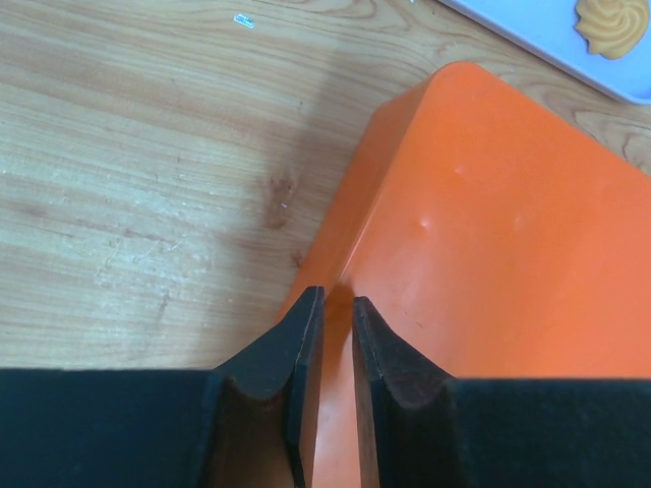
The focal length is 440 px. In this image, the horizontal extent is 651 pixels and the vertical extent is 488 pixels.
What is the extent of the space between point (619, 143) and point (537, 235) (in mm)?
139

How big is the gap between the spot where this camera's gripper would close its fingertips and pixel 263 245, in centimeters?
7.2

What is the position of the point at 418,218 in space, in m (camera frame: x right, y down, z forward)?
(0.032, -0.009, 0.152)

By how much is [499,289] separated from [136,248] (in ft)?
0.50

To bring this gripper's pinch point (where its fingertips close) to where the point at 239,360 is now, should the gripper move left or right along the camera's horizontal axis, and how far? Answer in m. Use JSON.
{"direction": "left", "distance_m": 0.022}

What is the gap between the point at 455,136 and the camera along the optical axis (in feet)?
0.50

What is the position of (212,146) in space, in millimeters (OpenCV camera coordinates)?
(-51, -44, 201)

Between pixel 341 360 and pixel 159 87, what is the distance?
14.0 cm

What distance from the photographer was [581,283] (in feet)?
0.55

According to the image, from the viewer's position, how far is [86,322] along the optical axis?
0.20 meters

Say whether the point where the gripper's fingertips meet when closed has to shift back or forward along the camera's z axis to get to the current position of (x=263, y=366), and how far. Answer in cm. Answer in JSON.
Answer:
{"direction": "back", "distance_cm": 6.5}

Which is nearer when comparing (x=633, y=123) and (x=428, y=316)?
(x=428, y=316)

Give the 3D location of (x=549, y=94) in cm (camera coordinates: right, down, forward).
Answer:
(12.3, -8.2, 23.6)

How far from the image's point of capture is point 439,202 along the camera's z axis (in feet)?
0.50

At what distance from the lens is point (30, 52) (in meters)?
0.18

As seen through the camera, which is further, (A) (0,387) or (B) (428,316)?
(B) (428,316)

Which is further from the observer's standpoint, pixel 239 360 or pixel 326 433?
pixel 326 433

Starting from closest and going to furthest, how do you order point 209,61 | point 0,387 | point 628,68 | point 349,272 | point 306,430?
point 0,387 < point 306,430 < point 349,272 < point 209,61 < point 628,68

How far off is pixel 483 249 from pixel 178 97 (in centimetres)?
14.4

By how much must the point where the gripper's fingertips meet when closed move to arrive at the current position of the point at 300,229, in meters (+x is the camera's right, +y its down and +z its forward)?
(-0.016, -0.027, 0.064)

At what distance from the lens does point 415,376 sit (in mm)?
79

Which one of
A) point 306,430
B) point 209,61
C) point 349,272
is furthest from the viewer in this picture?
point 209,61

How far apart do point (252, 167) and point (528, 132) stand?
118 mm

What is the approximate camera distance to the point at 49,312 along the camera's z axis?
192mm

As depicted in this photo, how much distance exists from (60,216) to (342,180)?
0.409ft

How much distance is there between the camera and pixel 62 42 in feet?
0.60

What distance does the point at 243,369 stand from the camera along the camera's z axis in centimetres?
8.2
